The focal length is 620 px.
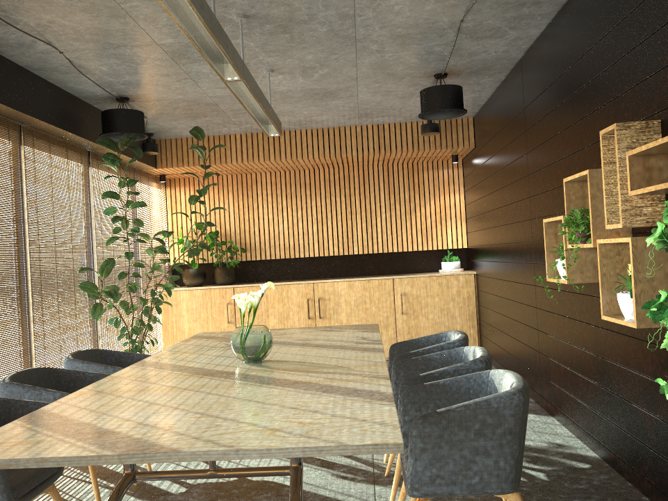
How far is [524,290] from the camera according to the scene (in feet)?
21.5

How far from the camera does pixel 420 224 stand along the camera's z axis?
33.4 feet

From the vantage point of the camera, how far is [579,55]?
4582 millimetres

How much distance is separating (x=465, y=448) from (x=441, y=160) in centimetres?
736

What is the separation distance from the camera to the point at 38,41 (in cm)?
495

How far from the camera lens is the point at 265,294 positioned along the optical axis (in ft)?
31.1

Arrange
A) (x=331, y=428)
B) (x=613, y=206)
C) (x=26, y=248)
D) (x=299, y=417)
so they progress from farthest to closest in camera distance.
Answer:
(x=26, y=248), (x=613, y=206), (x=299, y=417), (x=331, y=428)

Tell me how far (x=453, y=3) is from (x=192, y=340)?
3.63m

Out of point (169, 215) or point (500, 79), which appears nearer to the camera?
point (500, 79)

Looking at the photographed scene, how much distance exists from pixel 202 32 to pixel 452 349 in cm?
270

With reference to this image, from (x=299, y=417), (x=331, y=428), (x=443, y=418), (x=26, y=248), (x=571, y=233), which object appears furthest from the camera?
(x=26, y=248)

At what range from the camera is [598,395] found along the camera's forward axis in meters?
4.61

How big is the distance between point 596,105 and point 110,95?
4.86 metres

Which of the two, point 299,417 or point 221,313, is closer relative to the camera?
point 299,417

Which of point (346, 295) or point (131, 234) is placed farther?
point (346, 295)

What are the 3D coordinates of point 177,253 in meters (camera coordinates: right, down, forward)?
(-2.58, 0.06, 10.16)

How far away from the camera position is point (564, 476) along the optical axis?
170 inches

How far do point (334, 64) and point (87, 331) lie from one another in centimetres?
424

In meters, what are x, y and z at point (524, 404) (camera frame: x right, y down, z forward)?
(0.93, 0.75, 3.00)

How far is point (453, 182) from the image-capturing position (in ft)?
33.3

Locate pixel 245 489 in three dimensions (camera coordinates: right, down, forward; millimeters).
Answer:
(-630, 1705, 4389)

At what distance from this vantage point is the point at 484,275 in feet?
28.4

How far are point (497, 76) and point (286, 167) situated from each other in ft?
12.9
